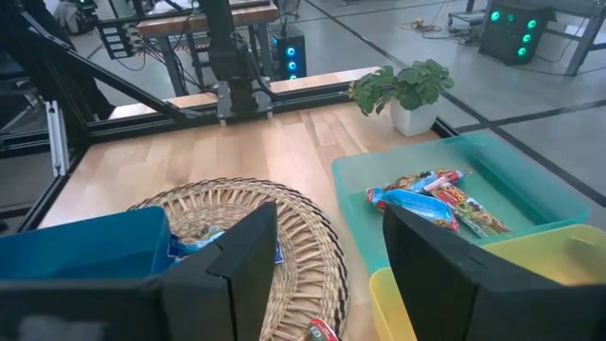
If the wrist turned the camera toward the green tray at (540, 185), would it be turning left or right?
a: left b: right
b
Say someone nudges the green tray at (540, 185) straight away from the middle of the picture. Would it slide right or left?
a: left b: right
b
